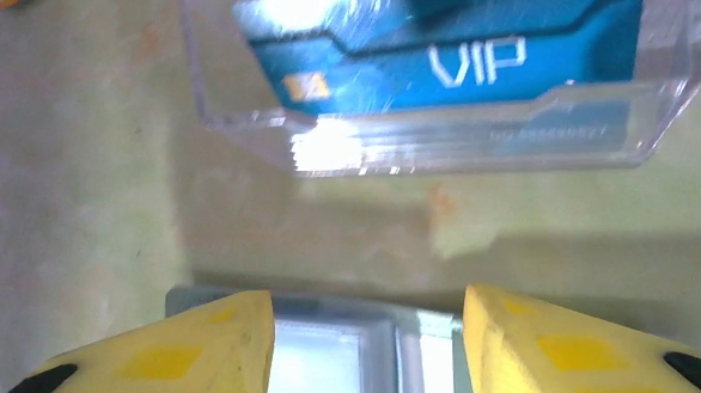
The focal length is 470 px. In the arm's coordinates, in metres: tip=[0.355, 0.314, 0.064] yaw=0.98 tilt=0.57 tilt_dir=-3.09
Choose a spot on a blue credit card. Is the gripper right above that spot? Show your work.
Blue credit card: pixel (509, 29)
Spot straight below the gripper: (427, 250)
Error right in the image ≈ 0.027 m
Error up in the image ≈ 0.057 m
Image right, in the arm's axes = (cos(yaw), sin(yaw)) = (cos(0.98), sin(0.98)) = (0.557, 0.830)
Image up, in the arm's axes = (-sin(yaw), cos(yaw)) = (-0.830, 0.557)
Move = error right × image right + error up × image up = 0.027 × (0.557, 0.830) + 0.057 × (-0.830, 0.557) = (-0.032, 0.054) m
New position = tip + move = (0.355, 0.314) + (-0.032, 0.054) = (0.323, 0.368) m
Length of the move = √((-0.032)² + 0.054²) = 0.063 m
Lined up (within 0.02 m)? 0.063 ≥ 0.02, so no
